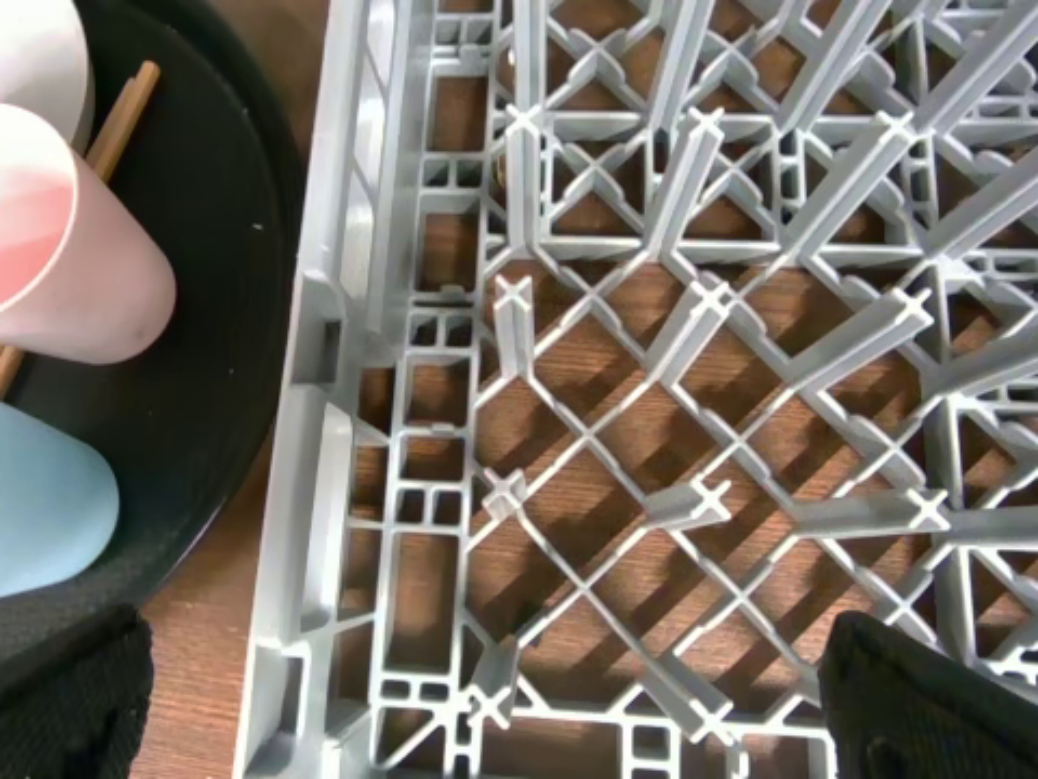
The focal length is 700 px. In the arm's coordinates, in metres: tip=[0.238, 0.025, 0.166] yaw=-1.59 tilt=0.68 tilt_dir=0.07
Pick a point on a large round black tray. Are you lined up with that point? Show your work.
Large round black tray: pixel (174, 410)
Spot straight below the gripper: (513, 592)
Gap right in the picture ≈ -0.142 m
Gap up in the picture ≈ 0.072 m
Picture right, in the arm's axes = (cos(yaw), sin(yaw)) = (cos(-1.59), sin(-1.59)) = (-0.019, -1.000)
Picture up, in the arm's axes = (-sin(yaw), cos(yaw)) = (1.000, -0.019)
Move = gap right · picture right + gap up · picture up = -0.142 · (-0.019, -1.000) + 0.072 · (1.000, -0.019) = (0.075, 0.141) m
New position = tip + move = (0.238, 0.025) + (0.075, 0.141) = (0.313, 0.166) m
Length of the move = √(0.075² + 0.141²) = 0.160 m
Lined up (within 0.02 m)? 0.160 ≥ 0.02, so no
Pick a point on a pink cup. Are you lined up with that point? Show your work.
Pink cup: pixel (5, 252)
Spot straight below the gripper: (513, 592)
Gap right in the picture ≈ -0.194 m
Gap up in the picture ≈ 0.124 m
Picture right, in the arm's axes = (cos(yaw), sin(yaw)) = (cos(-1.59), sin(-1.59)) = (-0.019, -1.000)
Picture up, in the arm's axes = (-sin(yaw), cos(yaw)) = (1.000, -0.019)
Move = gap right · picture right + gap up · picture up = -0.194 · (-0.019, -1.000) + 0.124 · (1.000, -0.019) = (0.128, 0.192) m
New position = tip + move = (0.238, 0.025) + (0.128, 0.192) = (0.366, 0.217) m
Length of the move = √(0.128² + 0.192²) = 0.231 m
Lined up (within 0.02 m)? 0.231 ≥ 0.02, so no
